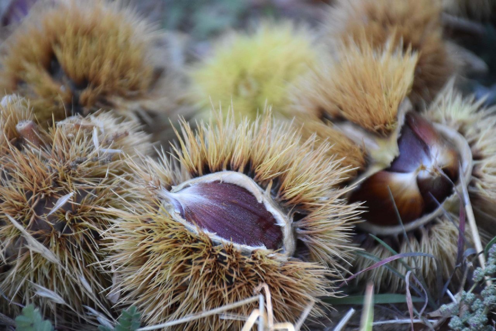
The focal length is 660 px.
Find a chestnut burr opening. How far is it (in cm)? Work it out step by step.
Location: (231, 211)
Edge pixels: (162, 190), (291, 233)
Span in the image = √((291 - 162)² + (233 - 190)²) = 136 px
Real span ≈ 3.6 cm
Distance from the camera = focal length · real span / span in the image = 660 · 3.6 / 136 = 17.5 cm
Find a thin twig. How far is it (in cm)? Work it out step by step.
Location: (472, 224)
Edge pixels: (460, 166), (488, 285)
Span in the image = √((488 - 460)² + (285 - 166)²) = 122 px
Real span ≈ 3.5 cm
Distance from the camera = focal length · real span / span in the image = 660 · 3.5 / 122 = 18.9 cm
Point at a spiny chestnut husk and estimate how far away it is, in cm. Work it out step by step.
Location: (391, 157)
Edge pixels: (349, 45), (434, 288)
Span in the image = √((434 - 349)² + (288 - 45)²) = 257 px
Real span ≈ 7.6 cm
Distance from the camera = focal length · real span / span in the image = 660 · 7.6 / 257 = 19.5 cm
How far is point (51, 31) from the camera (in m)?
0.202
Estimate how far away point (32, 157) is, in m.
0.177
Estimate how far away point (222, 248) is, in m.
0.168
